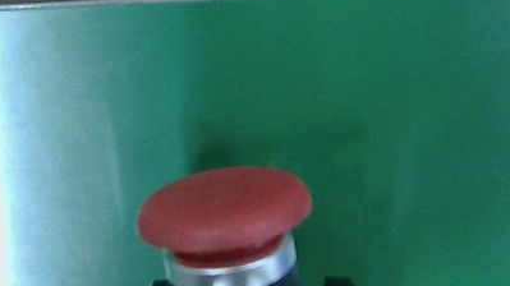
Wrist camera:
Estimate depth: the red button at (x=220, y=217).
I'd say 13.3cm.
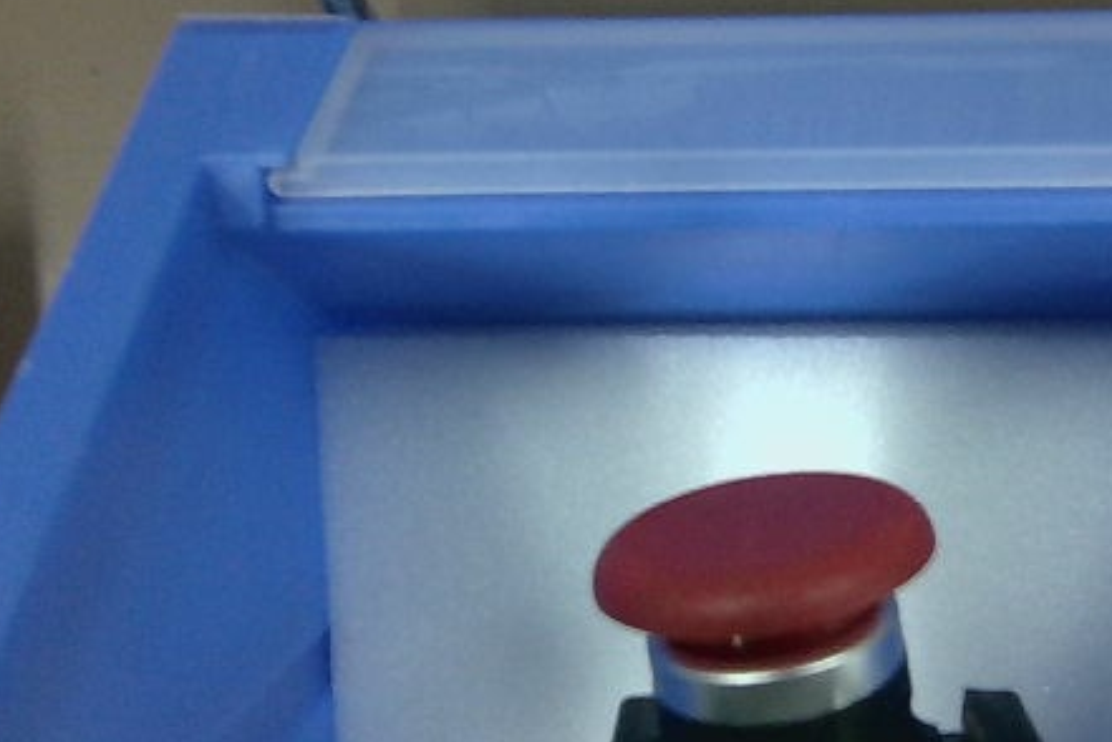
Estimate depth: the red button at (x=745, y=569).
I'd say 13.7cm.
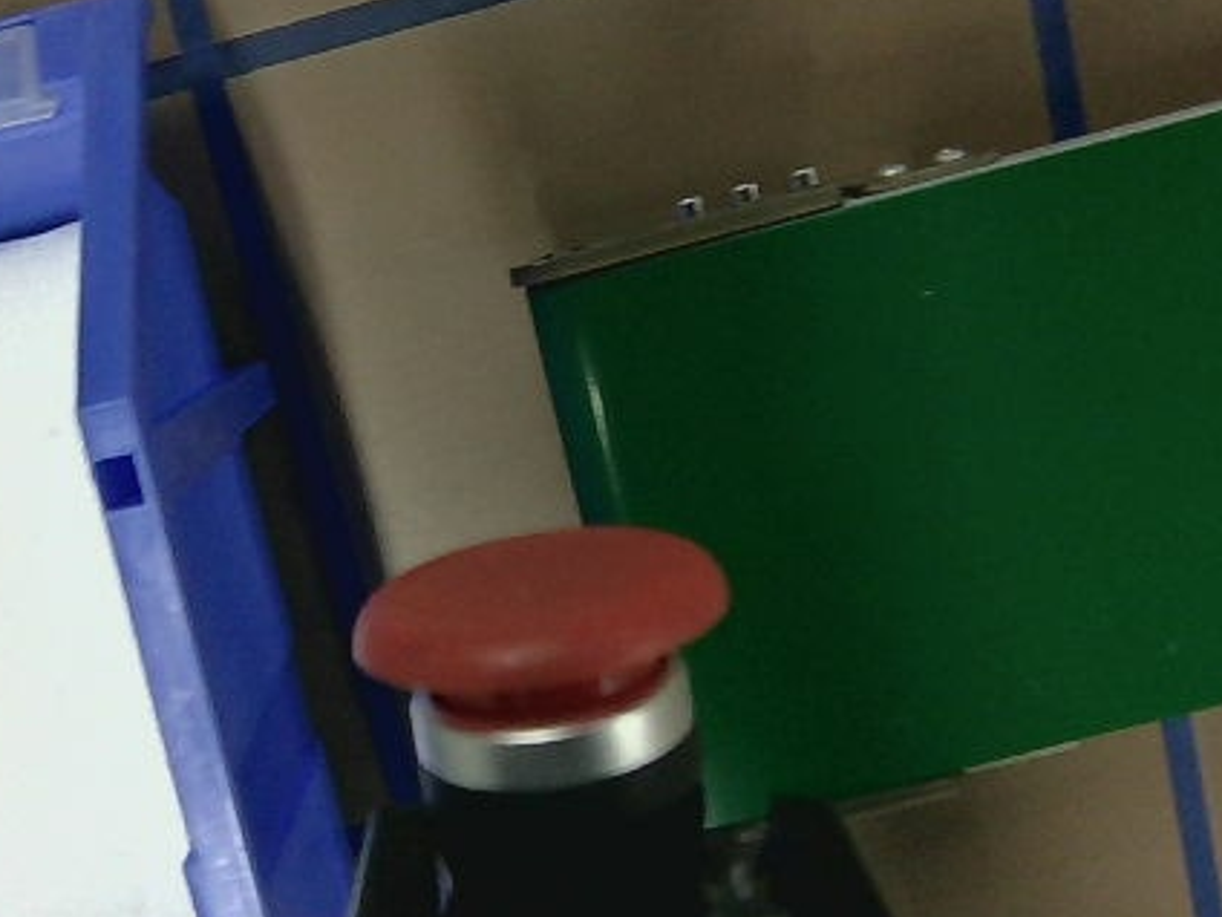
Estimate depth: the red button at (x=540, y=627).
I'd say 13.0cm.
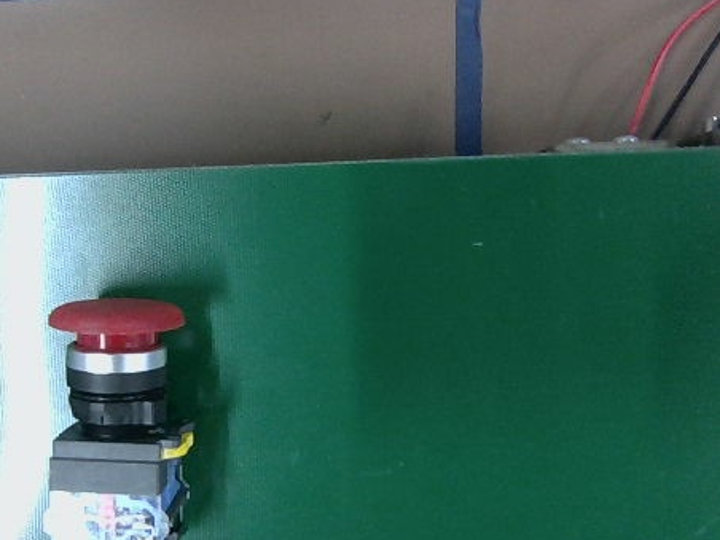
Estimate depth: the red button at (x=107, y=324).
I'd say 21.2cm.
